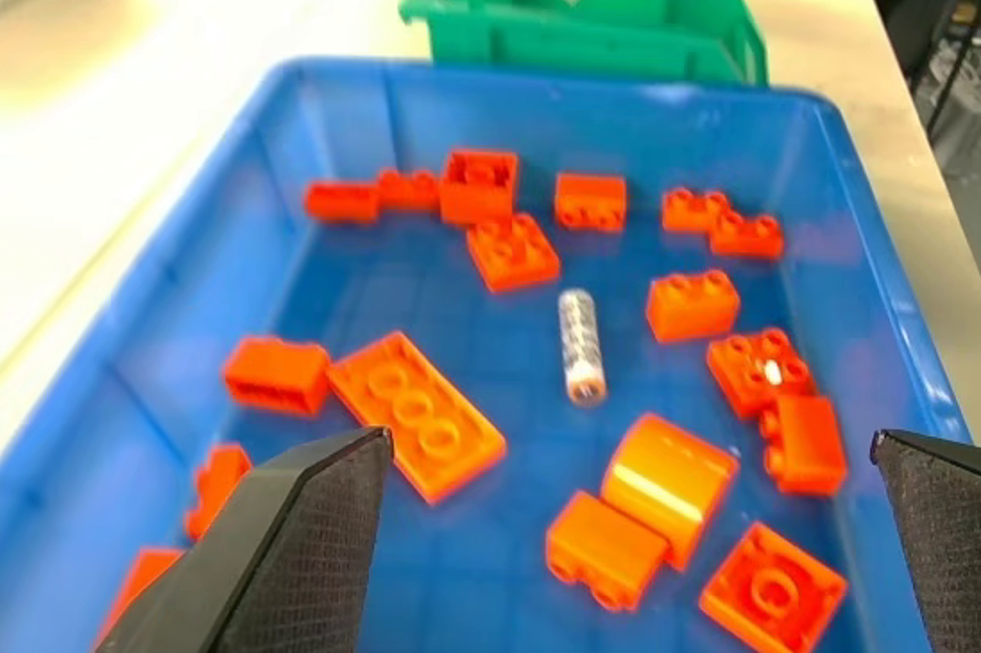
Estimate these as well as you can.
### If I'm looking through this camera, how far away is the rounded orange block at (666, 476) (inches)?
8.0 in

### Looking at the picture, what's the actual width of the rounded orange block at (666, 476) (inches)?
1.3 in

